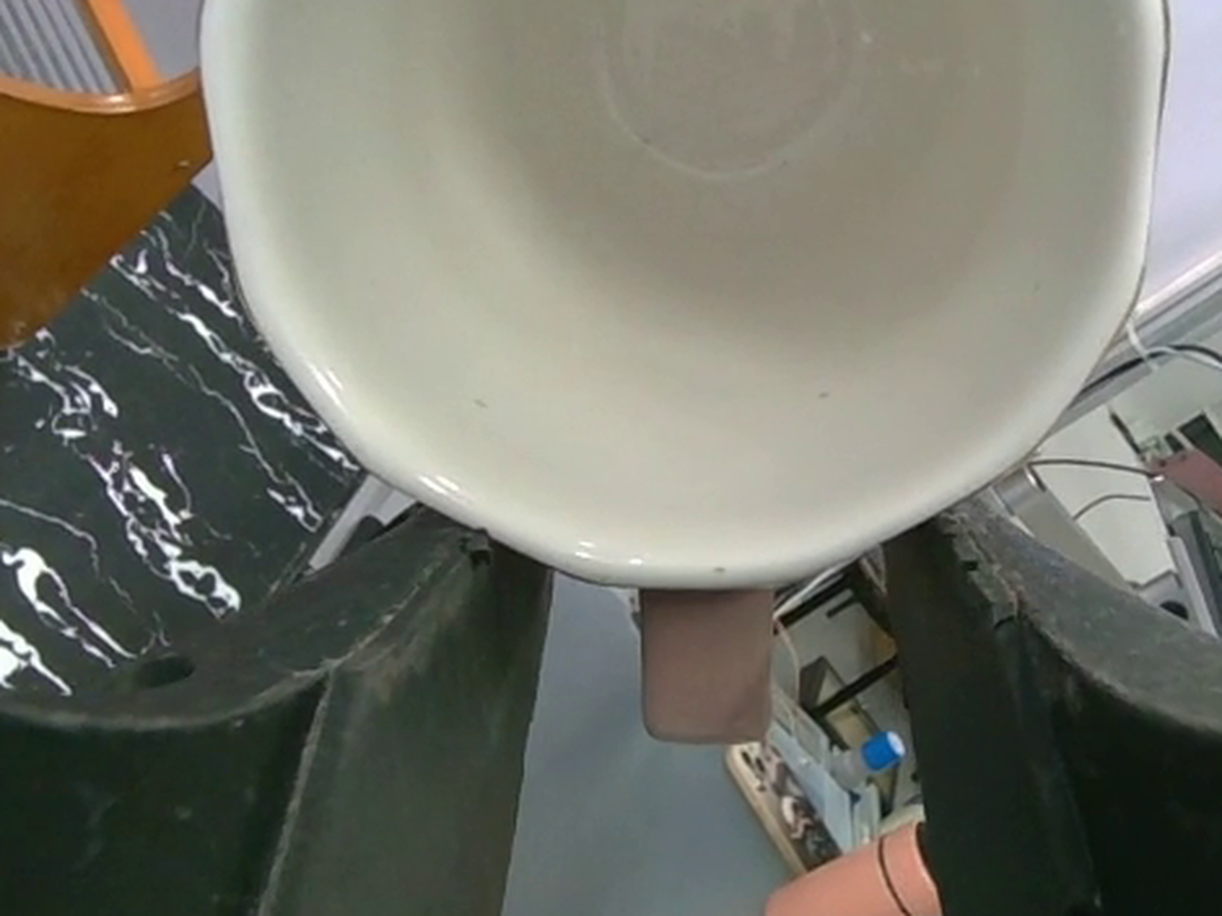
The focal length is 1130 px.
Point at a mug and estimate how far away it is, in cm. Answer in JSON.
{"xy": [686, 3], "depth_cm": 11.1}
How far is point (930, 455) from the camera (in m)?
0.10
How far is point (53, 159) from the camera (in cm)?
47.5
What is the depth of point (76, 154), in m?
0.48
